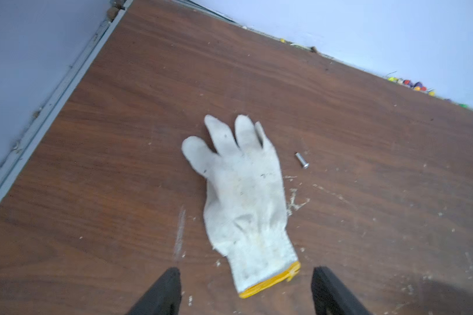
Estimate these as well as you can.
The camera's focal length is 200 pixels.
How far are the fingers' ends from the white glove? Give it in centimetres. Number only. 14.2
